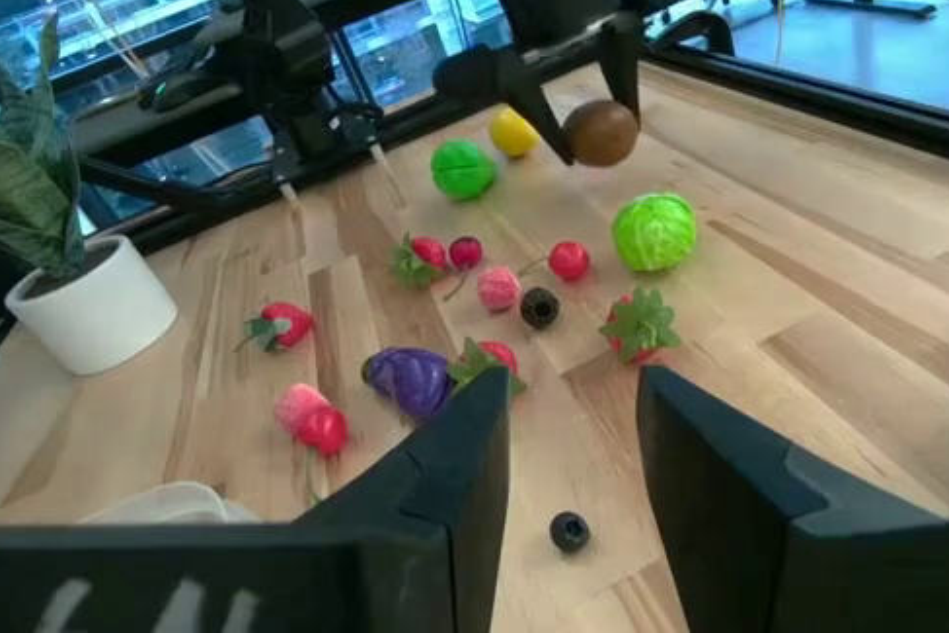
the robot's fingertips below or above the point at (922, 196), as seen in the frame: below
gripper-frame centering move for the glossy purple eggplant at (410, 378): 69 millimeters to the left, 106 millimeters down
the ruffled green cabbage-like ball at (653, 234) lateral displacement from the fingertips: 63 millimeters to the right
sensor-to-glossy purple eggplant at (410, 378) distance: 332 millimeters
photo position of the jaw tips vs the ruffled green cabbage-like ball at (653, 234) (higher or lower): lower
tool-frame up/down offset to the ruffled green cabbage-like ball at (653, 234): 44 millimeters down
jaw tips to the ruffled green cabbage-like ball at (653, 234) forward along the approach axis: 253 millimeters
